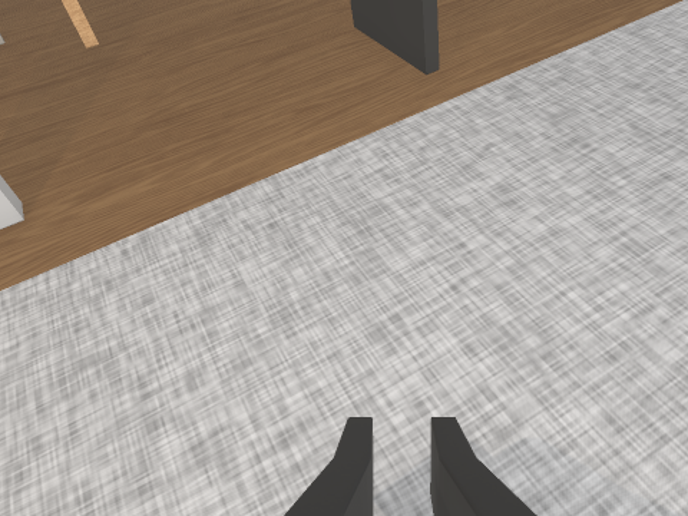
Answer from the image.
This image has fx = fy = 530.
Query: Based on this photo, what's the distance between pixel (x=488, y=89) and pixel (x=356, y=172)?
a) 9.2 cm
b) 16.4 cm
c) 2.9 cm
d) 5.2 cm
Result: a) 9.2 cm
Query: does pixel (x=493, y=189) exceed 9.6 cm in distance from the camera
a) No
b) Yes
Result: b) Yes
Query: checking depth order, pixel (x=488, y=89) or pixel (x=406, y=79) nearer the camera?
a) pixel (x=488, y=89)
b) pixel (x=406, y=79)
Result: a) pixel (x=488, y=89)
Query: Are the camera and pixel (x=414, y=142) separated by more than 60 cm?
a) Yes
b) No
Result: b) No
Query: how far pixel (x=543, y=55) from pixel (x=414, y=142)
a) 189.1 cm
b) 265.9 cm
Result: a) 189.1 cm
Query: For this image, determine the depth of pixel (x=356, y=172).
a) 24.7 cm
b) 12.3 cm
Result: a) 24.7 cm
